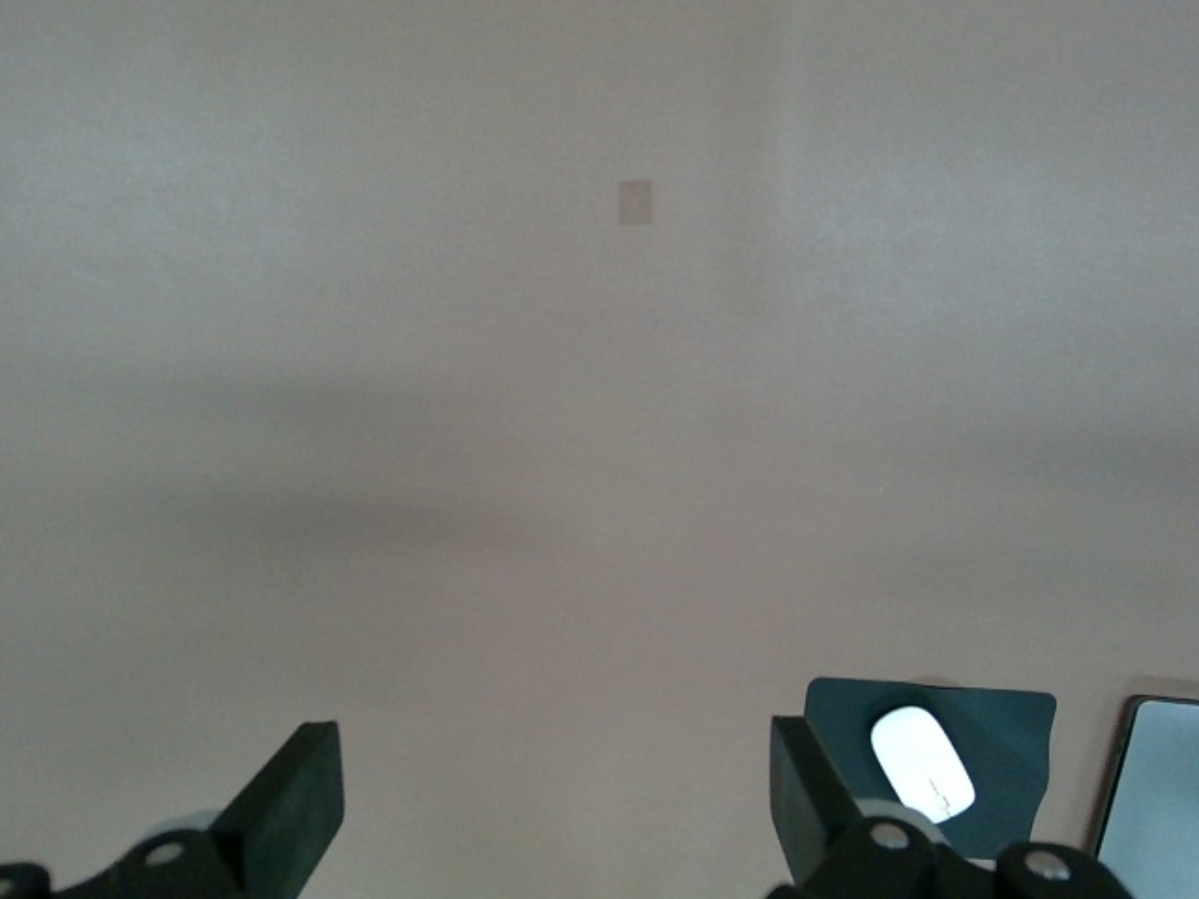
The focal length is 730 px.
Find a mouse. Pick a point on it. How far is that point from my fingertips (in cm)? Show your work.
Where the fingertips would meet: at (559, 732), depth ≈ 16.4 cm
Mouse: at (918, 757), depth ≈ 57.7 cm
Forward = object depth - fingertip depth = 57.7 - 16.4 = 41.3 cm
Right of the fingertips ≈ 26.1 cm
Down from the fingertips ≈ 17.8 cm
Total distance = √(forward² + right² + down²) = √(41.3² + 26.1² + 17.8²) = 52.0 cm
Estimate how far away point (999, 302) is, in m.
0.523
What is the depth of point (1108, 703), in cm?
59.0
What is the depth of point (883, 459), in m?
0.549
